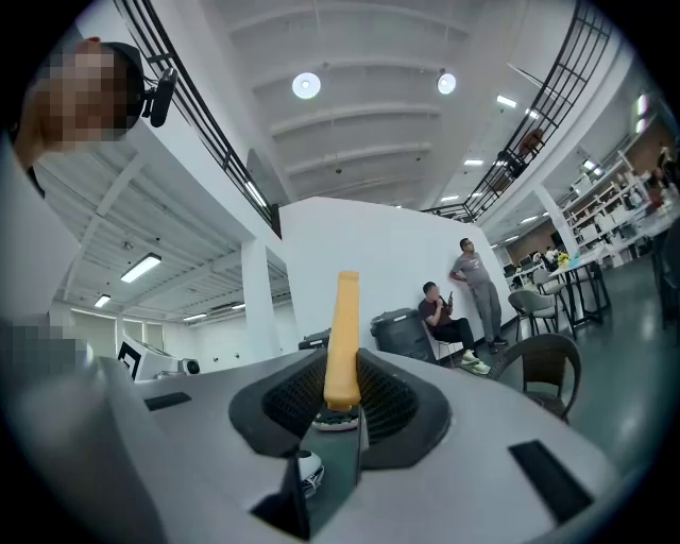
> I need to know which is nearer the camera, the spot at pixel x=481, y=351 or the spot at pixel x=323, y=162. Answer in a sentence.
In this photo, of the spot at pixel x=481, y=351 and the spot at pixel x=323, y=162, the one closer to the camera is the spot at pixel x=481, y=351.
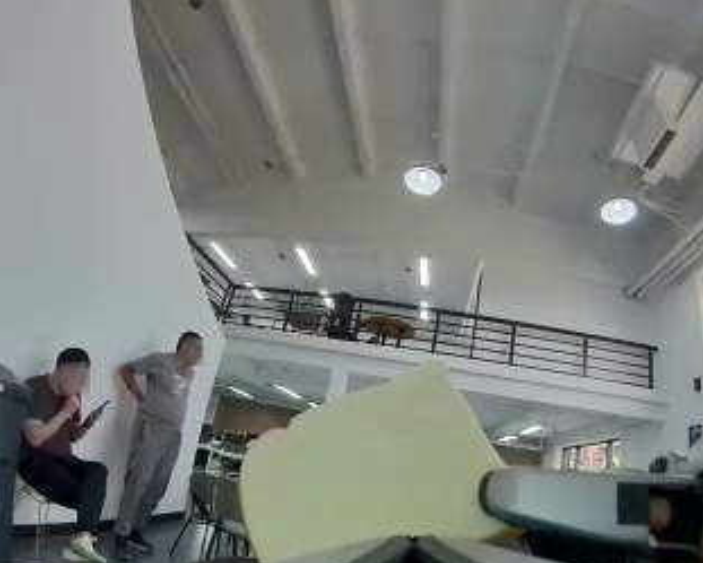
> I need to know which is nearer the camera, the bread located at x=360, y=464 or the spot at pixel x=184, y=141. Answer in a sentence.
In this photo, of the bread located at x=360, y=464 and the spot at pixel x=184, y=141, the one closer to the camera is the bread located at x=360, y=464.
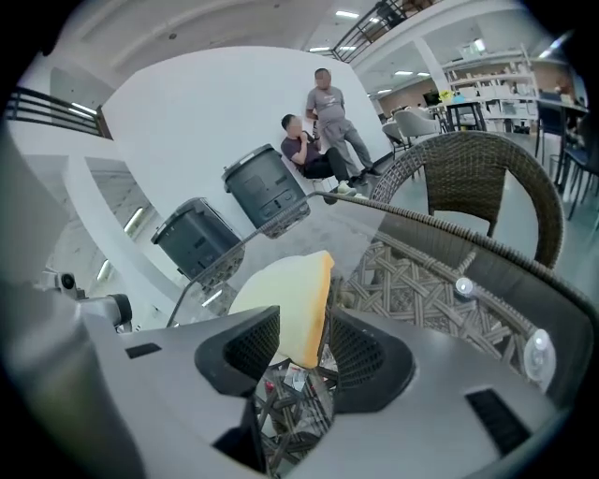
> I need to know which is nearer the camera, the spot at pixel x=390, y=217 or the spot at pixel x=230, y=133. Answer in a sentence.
In this photo, of the spot at pixel x=390, y=217 and the spot at pixel x=230, y=133, the one closer to the camera is the spot at pixel x=390, y=217.
